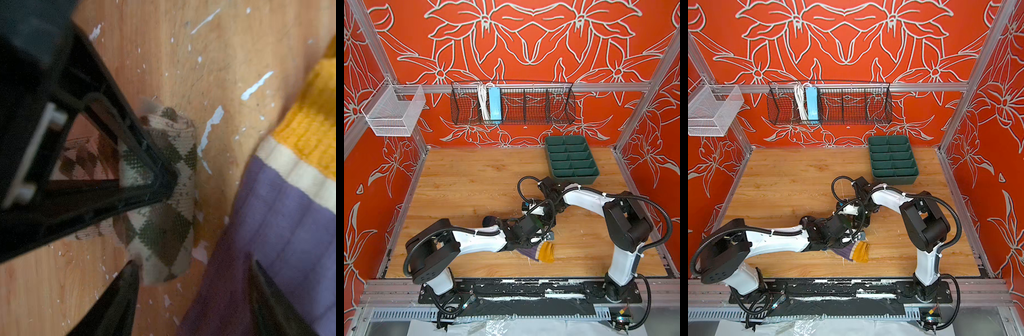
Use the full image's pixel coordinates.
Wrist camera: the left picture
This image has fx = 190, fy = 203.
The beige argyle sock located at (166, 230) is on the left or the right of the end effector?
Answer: left
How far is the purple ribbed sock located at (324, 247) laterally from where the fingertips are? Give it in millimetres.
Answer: right by 60 millimetres
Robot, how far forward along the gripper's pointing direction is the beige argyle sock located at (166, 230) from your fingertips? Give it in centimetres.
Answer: around 1.6 centimetres
